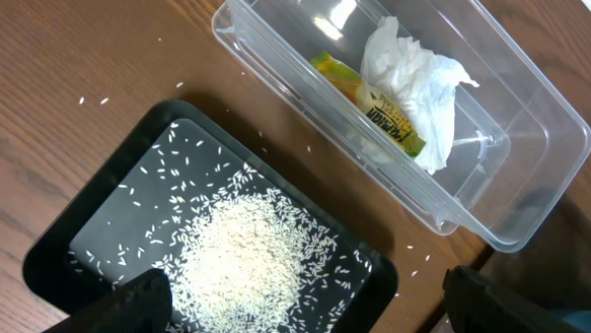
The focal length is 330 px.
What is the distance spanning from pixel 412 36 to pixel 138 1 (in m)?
0.266

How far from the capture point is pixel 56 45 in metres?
0.293

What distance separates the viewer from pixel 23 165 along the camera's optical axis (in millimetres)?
288

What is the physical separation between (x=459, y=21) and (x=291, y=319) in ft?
1.032

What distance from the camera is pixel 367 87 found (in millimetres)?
303

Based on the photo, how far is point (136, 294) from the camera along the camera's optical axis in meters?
0.083

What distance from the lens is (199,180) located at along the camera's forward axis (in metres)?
0.310

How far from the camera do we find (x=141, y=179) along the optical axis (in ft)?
0.988

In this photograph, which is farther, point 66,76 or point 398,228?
point 398,228

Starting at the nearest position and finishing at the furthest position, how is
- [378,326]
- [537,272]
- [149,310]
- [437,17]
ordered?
[149,310]
[437,17]
[378,326]
[537,272]

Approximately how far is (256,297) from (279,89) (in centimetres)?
20.4

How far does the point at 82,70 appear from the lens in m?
0.296

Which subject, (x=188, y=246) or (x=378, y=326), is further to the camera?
(x=378, y=326)

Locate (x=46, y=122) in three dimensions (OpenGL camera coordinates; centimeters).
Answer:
(-21.8, 3.9, -29.1)

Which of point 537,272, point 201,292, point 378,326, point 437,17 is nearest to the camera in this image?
point 437,17

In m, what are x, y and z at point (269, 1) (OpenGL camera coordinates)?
(-0.026, 0.162, -0.325)

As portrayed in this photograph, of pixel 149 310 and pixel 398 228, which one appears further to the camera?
pixel 398 228

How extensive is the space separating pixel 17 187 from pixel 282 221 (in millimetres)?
232

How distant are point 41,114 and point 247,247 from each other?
0.216 meters

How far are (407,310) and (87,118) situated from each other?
1.208 feet

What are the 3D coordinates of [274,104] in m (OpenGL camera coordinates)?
(-0.021, 0.061, -0.326)

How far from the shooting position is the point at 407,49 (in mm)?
309

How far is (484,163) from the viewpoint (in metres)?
0.359
